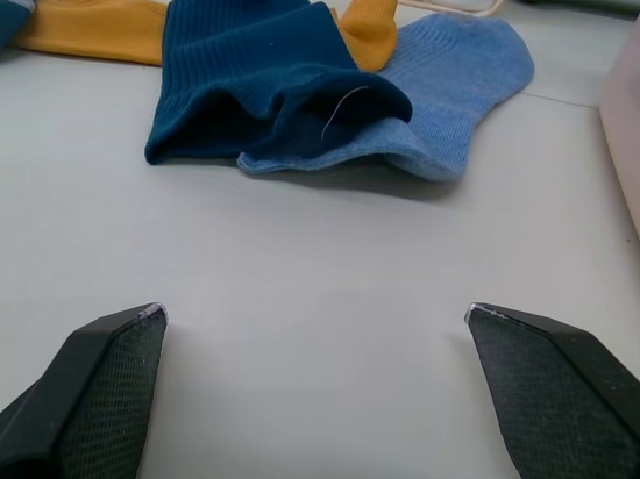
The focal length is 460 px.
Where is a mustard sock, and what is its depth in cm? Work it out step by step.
Position in the image: (93, 26)
Endpoints: (31, 17), (162, 33)
Apparent size = sqrt((162 - 31)^2 + (33 - 17)^2) = 132 px
True size ≈ 5.9 cm
Distance = focal length * true size / apparent size = 460 * 5.9 / 132 = 20.6 cm
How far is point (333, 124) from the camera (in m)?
0.154
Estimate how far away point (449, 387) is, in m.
0.102
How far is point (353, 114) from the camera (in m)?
0.158
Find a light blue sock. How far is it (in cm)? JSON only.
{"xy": [456, 66], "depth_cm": 22.9}
